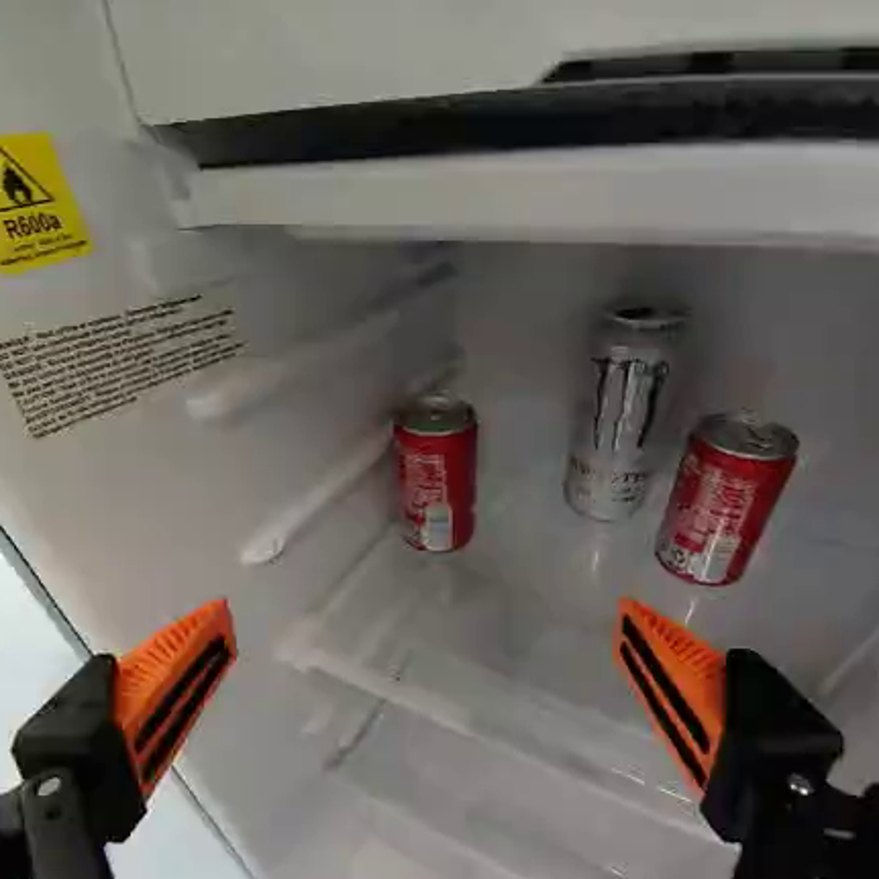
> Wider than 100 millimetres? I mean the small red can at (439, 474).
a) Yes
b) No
b)
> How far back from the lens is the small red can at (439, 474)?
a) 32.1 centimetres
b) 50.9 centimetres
a)
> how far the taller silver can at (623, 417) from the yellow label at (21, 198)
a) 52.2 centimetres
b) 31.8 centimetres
b)
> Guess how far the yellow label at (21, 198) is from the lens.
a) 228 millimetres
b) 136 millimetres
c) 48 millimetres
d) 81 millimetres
b)
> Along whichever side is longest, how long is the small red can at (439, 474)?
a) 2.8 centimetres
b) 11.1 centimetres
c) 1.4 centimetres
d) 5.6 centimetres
b)
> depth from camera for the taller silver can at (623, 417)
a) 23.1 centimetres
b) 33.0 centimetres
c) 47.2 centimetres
b)
